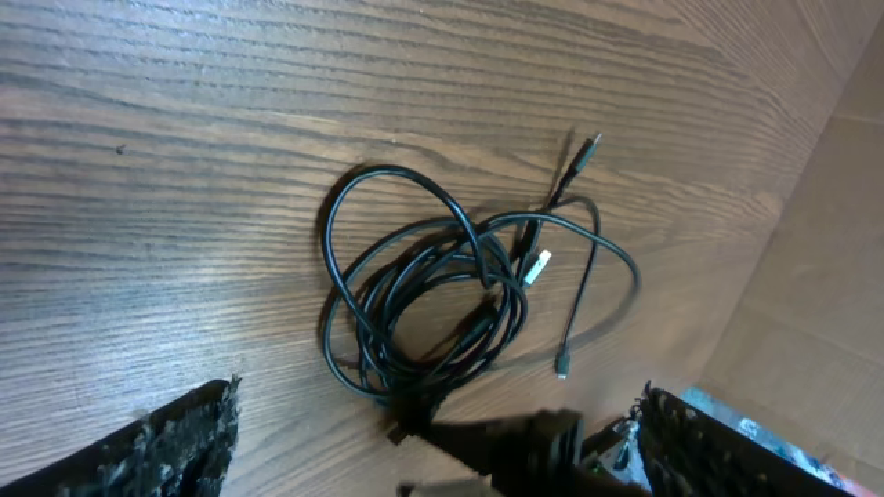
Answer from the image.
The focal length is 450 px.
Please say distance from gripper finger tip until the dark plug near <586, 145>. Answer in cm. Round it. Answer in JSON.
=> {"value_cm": 28}
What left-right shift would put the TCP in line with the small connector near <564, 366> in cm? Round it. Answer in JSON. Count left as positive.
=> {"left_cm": -12}
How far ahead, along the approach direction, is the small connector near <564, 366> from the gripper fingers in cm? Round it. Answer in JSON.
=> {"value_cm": 29}
